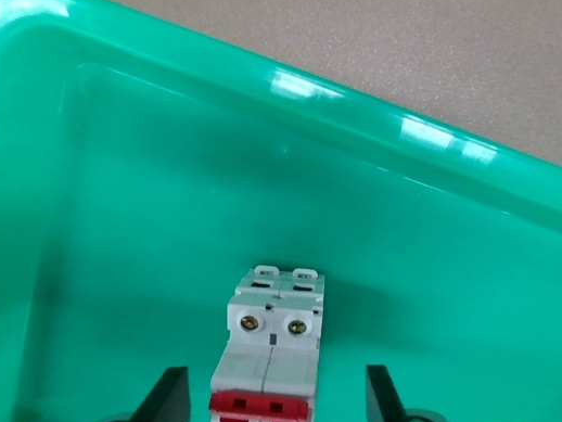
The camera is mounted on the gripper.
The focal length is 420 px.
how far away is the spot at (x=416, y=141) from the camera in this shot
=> The distance between the lens and the spot at (x=416, y=141) is 146 mm.
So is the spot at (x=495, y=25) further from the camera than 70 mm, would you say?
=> yes
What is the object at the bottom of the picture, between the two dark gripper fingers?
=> A circuit breaker
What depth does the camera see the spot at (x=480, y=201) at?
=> From the viewpoint of this photo, the spot at (x=480, y=201) is 173 mm away.
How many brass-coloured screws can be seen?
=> Two screws
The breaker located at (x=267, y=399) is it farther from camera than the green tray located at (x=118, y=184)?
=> no
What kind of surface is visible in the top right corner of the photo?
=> It is a plain, brownish-grey surface with a fine speckle.
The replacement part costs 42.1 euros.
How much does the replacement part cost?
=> The replacement part costs 42.1 euros.
